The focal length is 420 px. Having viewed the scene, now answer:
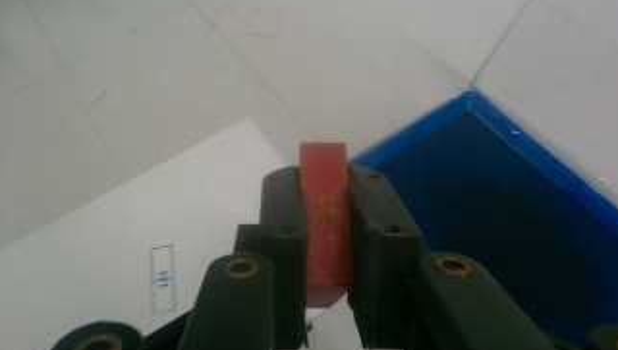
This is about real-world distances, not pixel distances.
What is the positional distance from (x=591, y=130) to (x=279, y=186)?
18.2 cm

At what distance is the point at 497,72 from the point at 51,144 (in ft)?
0.80

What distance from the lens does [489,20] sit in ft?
0.82

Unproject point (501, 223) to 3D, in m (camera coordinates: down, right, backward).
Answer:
(0.019, 0.075, -0.170)

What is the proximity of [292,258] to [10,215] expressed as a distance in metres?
0.19

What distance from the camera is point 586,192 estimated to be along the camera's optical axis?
0.17 metres

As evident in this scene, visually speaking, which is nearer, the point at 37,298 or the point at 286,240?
the point at 286,240

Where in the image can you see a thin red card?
(327, 223)

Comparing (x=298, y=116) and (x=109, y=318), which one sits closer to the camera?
(x=109, y=318)

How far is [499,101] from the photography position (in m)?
0.22

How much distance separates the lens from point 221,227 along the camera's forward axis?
0.19m

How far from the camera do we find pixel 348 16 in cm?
25.9

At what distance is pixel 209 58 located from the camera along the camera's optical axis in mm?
247

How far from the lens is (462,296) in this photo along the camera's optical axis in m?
0.06

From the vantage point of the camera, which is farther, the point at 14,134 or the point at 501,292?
the point at 14,134

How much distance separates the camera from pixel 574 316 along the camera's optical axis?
5.95 inches

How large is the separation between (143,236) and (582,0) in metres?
0.28

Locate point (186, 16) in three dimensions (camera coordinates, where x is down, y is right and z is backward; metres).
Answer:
(-0.103, -0.080, -0.268)
